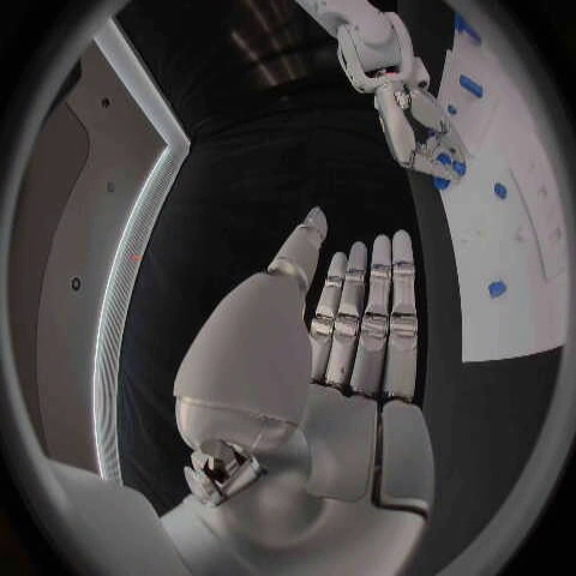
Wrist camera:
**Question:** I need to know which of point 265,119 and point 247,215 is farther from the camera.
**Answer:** point 265,119

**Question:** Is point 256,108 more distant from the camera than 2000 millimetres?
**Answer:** no

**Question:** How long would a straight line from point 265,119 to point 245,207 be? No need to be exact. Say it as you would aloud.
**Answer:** eight hundred forty-four millimetres

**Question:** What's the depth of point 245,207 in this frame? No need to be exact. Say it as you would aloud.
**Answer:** eight hundred thirty-eight millimetres

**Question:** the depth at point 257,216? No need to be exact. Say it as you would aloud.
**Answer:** eight hundred millimetres

